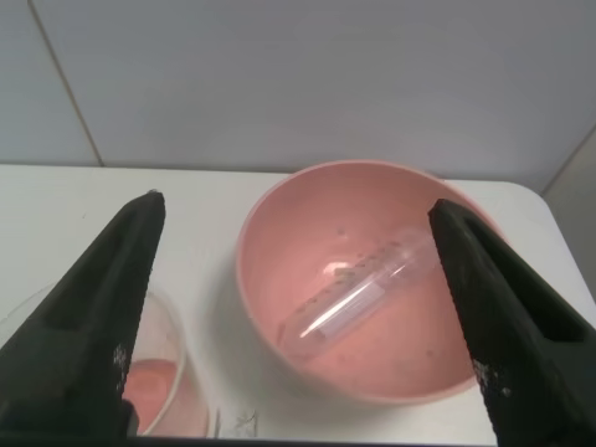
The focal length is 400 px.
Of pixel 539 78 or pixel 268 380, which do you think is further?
pixel 539 78

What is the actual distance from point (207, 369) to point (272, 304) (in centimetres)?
5.7

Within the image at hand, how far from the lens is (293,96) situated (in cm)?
29.8

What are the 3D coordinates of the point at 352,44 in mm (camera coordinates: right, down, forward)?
(35, -117, 268)

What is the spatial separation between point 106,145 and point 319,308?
0.748 feet

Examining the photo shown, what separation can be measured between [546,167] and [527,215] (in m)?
0.049

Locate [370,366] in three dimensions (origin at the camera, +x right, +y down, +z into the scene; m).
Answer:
(0.043, 0.086, 0.244)

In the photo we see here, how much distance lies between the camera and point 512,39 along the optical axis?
0.269 m

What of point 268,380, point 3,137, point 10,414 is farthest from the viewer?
point 3,137

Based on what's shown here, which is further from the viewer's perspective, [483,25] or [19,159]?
[19,159]

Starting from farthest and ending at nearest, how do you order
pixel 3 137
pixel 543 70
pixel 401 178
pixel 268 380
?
pixel 3 137 → pixel 543 70 → pixel 401 178 → pixel 268 380

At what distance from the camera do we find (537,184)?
0.375m

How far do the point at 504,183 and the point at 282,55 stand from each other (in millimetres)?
227

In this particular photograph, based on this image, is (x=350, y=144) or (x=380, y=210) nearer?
(x=380, y=210)

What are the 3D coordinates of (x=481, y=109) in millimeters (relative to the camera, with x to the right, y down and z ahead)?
(135, -84, 311)

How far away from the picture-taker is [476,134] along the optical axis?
1.079 ft

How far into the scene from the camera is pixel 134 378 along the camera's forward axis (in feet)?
0.769

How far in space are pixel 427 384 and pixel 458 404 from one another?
0.051m

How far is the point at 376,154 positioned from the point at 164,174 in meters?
0.183

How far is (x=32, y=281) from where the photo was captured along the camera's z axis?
274 mm

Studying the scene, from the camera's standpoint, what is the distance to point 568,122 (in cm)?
32.2

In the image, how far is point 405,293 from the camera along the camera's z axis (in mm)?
272

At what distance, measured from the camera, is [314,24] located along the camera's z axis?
257 millimetres
